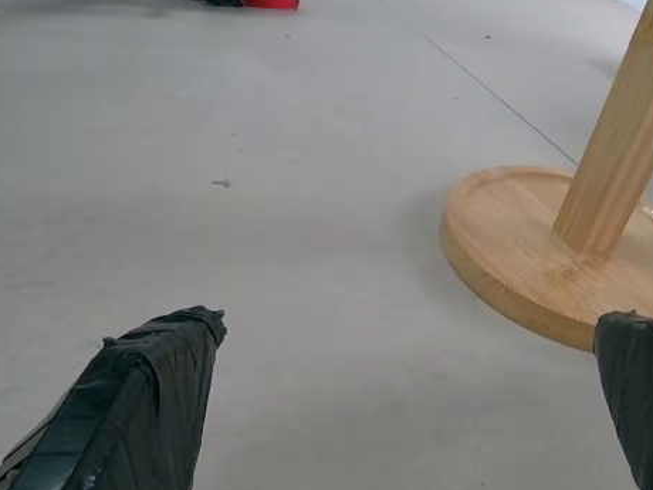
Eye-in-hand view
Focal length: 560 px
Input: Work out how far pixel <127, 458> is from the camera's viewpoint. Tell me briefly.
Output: The camera's distance to pixel <127, 458> comes out to 2.5 in.
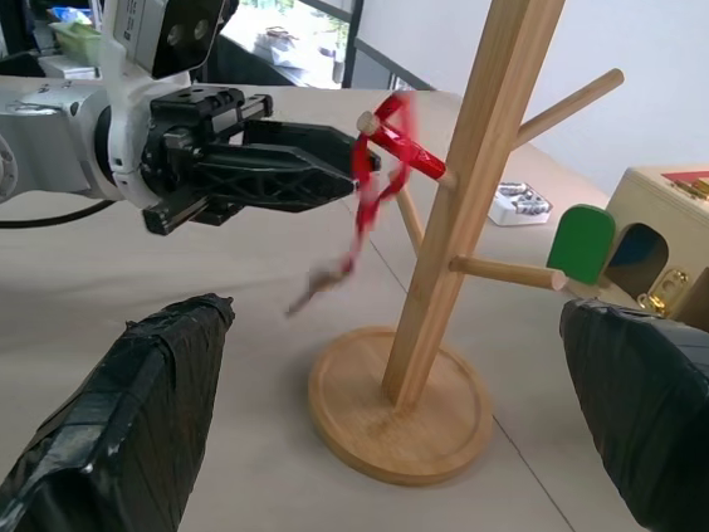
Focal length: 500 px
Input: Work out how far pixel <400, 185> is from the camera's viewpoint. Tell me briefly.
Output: The camera's distance to pixel <400, 185> comes out to 9.1 in.
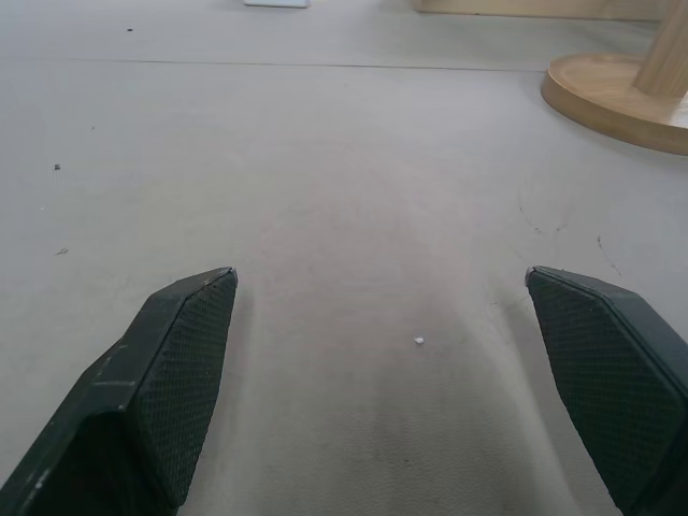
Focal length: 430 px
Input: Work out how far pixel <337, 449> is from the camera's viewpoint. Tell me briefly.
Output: The camera's distance to pixel <337, 449> comes out to 3.5 in.
